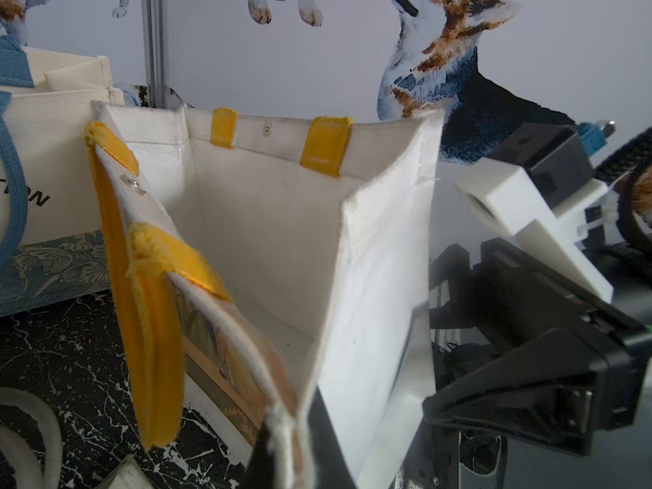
(1) does pixel (x=99, y=280) sit closer to the lens than pixel (x=487, y=181) does
Solution: no
(2) Please tell me the depth of pixel (x=438, y=8) as seen from the camera. Reply in plain English.
Solution: Pixel (x=438, y=8) has a depth from the camera of 431 millimeters.
(3) What is the distance between the camera and pixel (x=515, y=113)? Reply in plain English.
Solution: In this image, the depth of pixel (x=515, y=113) is roughly 474 millimeters.
